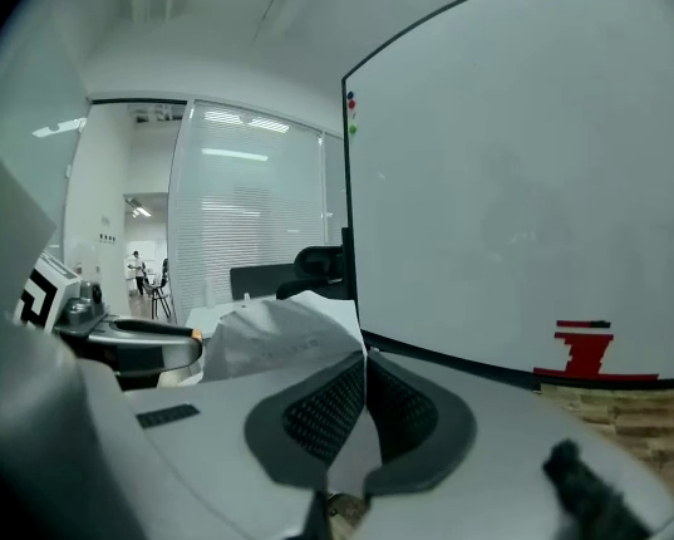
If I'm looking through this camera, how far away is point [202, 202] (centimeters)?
Roughly 124.4 centimeters from the viewpoint.

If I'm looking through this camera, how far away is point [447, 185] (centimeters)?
Roughly 30.8 centimeters from the viewpoint.

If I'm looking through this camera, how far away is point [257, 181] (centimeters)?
Roughly 148.0 centimeters from the viewpoint.

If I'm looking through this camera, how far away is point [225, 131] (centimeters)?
Roughly 126.3 centimeters from the viewpoint.

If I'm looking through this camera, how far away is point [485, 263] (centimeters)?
Roughly 27.2 centimeters from the viewpoint.

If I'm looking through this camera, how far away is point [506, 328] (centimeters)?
Roughly 24.8 centimeters from the viewpoint.

